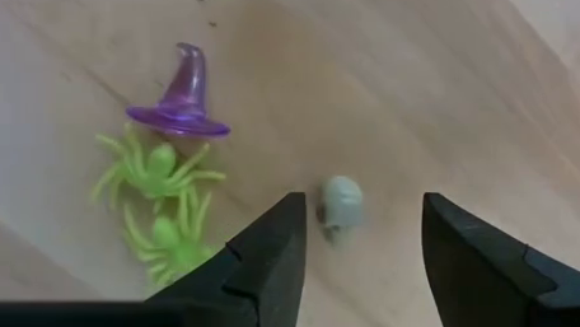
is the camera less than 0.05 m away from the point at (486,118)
no
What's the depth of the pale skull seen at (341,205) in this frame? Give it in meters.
0.116 m
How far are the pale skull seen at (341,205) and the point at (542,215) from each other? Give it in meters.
0.061 m
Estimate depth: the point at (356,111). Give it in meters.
0.110 m
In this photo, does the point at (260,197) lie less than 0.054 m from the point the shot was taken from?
no
